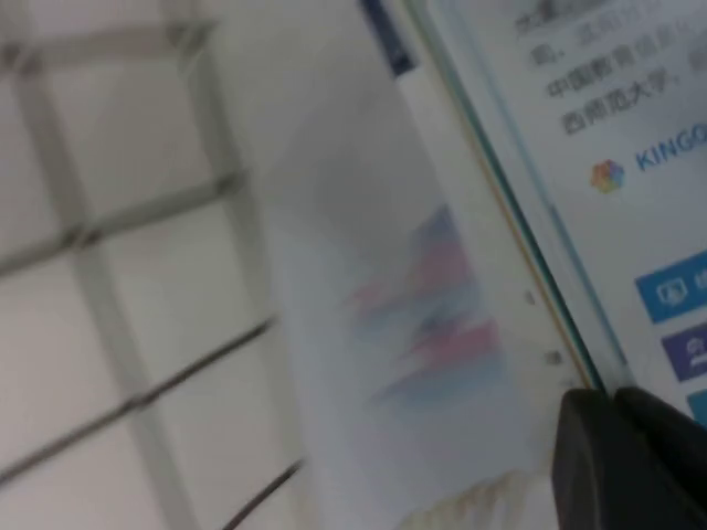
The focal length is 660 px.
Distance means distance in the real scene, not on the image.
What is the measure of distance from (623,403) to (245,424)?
0.151 m

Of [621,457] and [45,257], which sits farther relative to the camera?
[45,257]

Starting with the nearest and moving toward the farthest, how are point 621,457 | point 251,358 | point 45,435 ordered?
1. point 621,457
2. point 45,435
3. point 251,358

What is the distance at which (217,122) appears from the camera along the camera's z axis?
0.808 ft

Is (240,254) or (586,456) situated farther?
(240,254)

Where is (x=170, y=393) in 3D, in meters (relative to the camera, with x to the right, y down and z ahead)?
(-0.058, 0.039, 0.217)

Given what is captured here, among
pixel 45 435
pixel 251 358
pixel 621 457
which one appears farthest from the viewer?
pixel 251 358

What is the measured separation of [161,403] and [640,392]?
152 mm

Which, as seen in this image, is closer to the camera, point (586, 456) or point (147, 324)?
point (586, 456)

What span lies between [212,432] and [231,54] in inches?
5.39

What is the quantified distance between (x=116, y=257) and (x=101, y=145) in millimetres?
37

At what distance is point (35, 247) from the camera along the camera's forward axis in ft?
0.649

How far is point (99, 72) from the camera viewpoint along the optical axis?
0.729ft

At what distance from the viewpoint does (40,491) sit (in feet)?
0.610

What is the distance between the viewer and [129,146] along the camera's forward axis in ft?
0.736

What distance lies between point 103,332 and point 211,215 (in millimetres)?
57

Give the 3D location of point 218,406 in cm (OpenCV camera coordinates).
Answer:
(-4.4, 4.5, 22.6)

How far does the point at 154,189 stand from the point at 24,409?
0.266ft

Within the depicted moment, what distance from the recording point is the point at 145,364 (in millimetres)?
213

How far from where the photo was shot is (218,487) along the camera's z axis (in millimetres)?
222

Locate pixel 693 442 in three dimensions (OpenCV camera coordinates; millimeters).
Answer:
(47, 23, 91)

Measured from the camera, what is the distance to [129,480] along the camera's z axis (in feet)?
0.665

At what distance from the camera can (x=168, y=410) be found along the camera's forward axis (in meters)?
0.216
